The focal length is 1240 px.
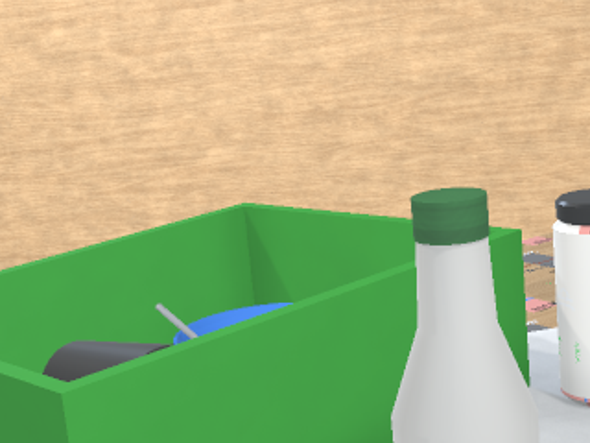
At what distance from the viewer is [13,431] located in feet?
2.280

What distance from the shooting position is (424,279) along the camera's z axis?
504 mm

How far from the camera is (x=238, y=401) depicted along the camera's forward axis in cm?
73.5

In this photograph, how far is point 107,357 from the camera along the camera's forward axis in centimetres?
81.8

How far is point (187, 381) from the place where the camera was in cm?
70.6

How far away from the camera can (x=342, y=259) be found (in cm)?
103.4

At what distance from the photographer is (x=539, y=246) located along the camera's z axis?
136.3 centimetres

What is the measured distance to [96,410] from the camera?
2.175 feet
